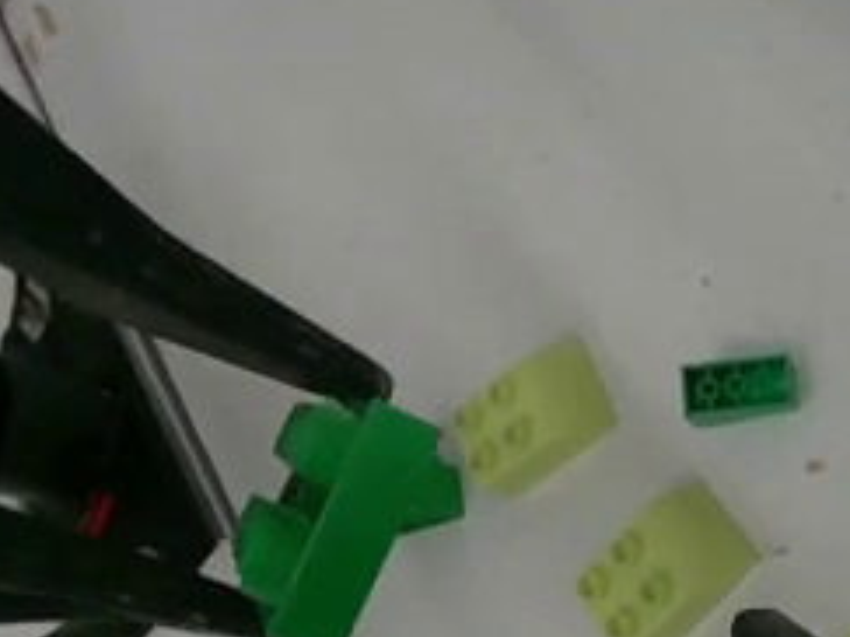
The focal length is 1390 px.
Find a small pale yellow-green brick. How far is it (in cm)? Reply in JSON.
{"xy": [540, 411], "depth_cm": 44.5}
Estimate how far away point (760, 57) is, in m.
0.426
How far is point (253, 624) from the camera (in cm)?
19.5
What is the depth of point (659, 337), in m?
0.440
